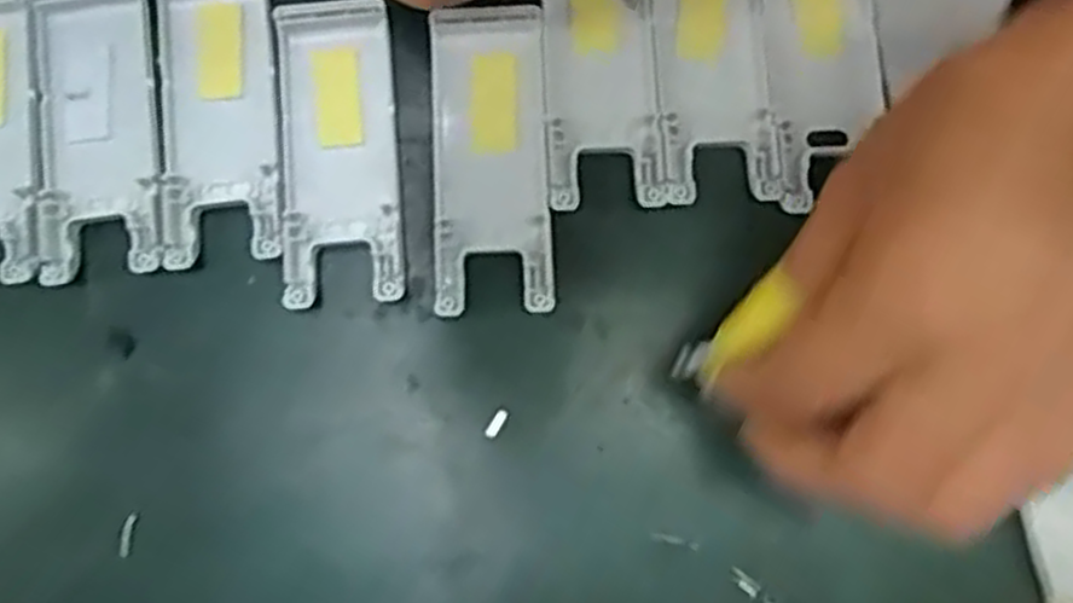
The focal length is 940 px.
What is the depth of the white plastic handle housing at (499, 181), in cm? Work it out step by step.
Endpoints: (521, 7), (527, 311)
Physical size ≈ 10.4 cm
Size in the image = √((527 - 521)² + (311 - 7)²) = 304 px
Depth = focal length · physical size / size in the image = 940 · 10.4 / 304 = 32.2 cm
